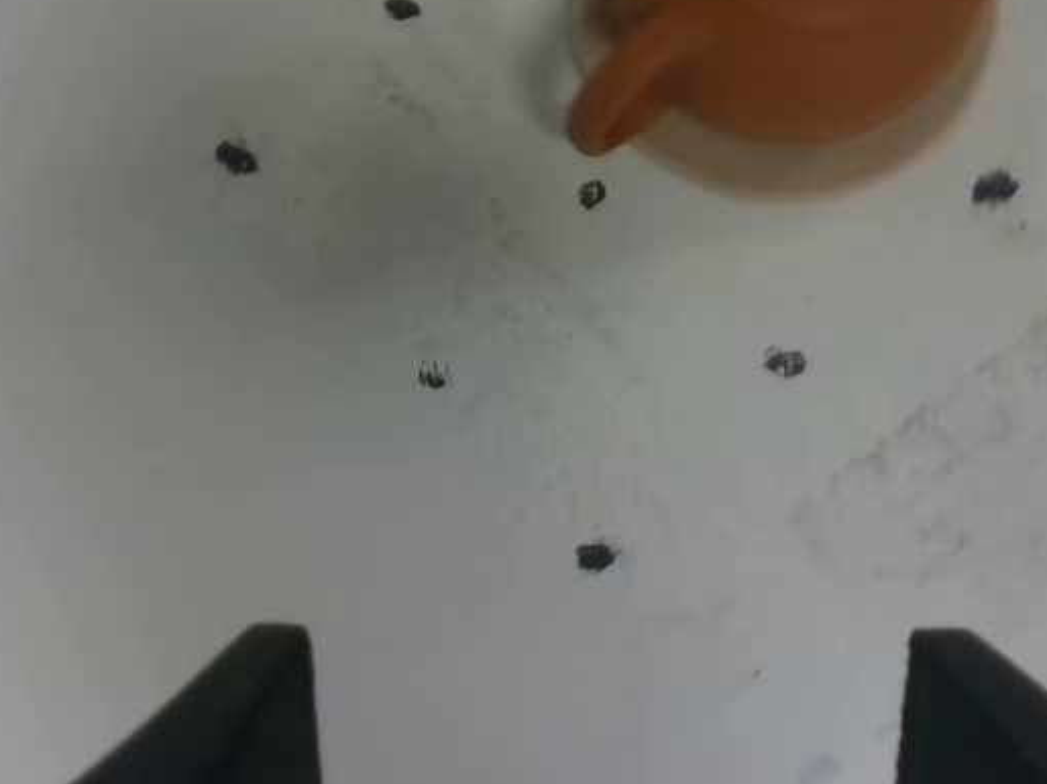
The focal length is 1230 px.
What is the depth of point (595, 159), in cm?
32.9
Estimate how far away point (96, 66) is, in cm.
33.2
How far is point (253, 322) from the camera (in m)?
0.326
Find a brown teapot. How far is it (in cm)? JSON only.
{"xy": [791, 5], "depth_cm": 26.3}
